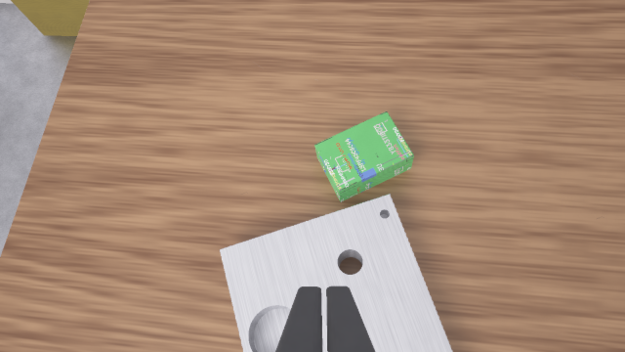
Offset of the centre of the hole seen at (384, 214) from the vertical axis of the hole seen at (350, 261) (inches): 1.7
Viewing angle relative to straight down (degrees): 23
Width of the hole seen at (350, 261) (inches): 0.7
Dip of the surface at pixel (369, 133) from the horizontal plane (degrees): 0
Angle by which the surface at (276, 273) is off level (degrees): 0
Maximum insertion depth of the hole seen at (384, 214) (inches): 0.4
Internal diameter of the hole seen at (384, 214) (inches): 0.3
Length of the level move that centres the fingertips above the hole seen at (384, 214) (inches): 4.0
